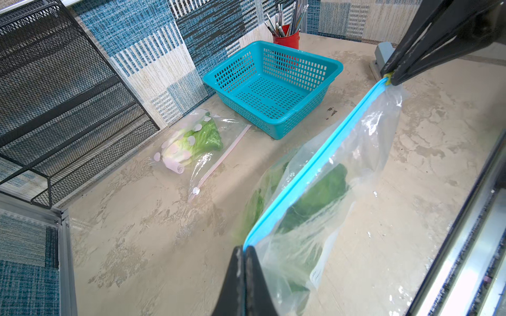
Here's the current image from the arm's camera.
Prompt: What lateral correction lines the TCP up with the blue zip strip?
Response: right: 0.8 centimeters

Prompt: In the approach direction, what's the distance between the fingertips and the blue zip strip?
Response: 0.5 centimeters

